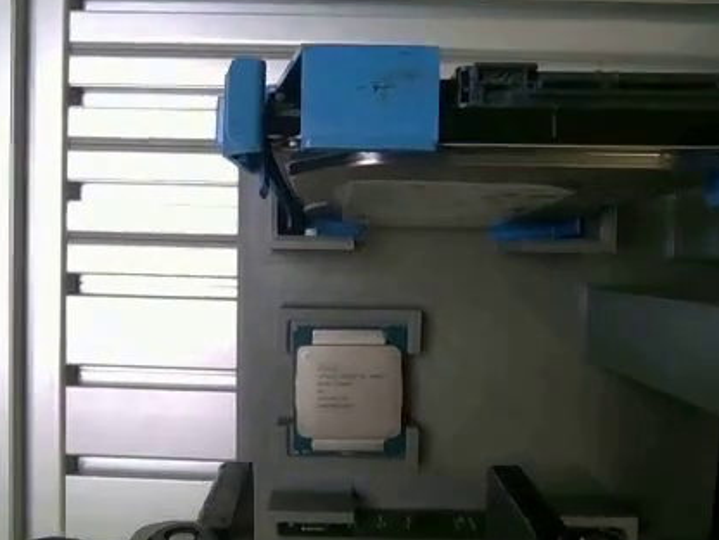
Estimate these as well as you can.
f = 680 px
The scene depth at the point at <614, 483> is 29 centimetres.
From the lens, the point at <140, 462> is about 29 centimetres away.
Looking through the camera, the point at <488, 220> is about 26 centimetres away.
The point at <54, 80> has a depth from the camera of 28 centimetres.
Along the camera's viewing axis, the point at <393, 428> is 27 centimetres out.
Measured in 3D, the distance from the point at <363, 445> to the point at <54, 80> is 20 centimetres.
